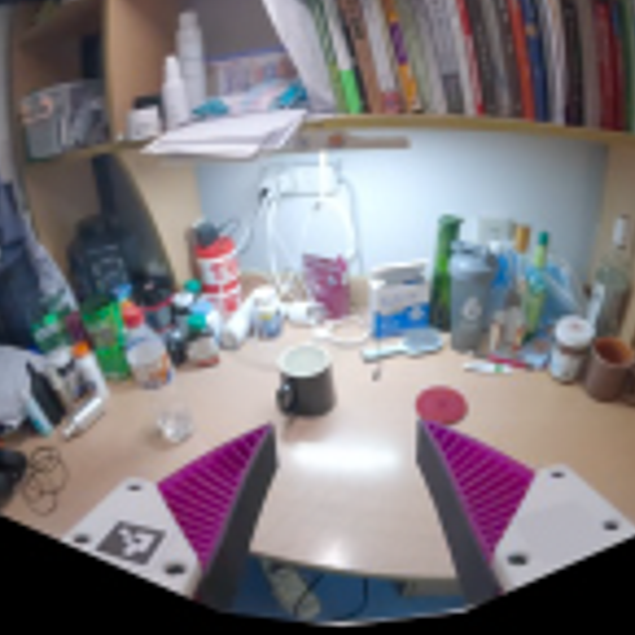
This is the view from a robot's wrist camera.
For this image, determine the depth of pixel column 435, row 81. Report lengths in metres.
0.468 m
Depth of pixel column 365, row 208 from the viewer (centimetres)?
96.5 cm
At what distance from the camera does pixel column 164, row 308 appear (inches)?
33.1 in
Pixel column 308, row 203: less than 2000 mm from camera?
yes
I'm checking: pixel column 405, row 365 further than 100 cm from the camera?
no
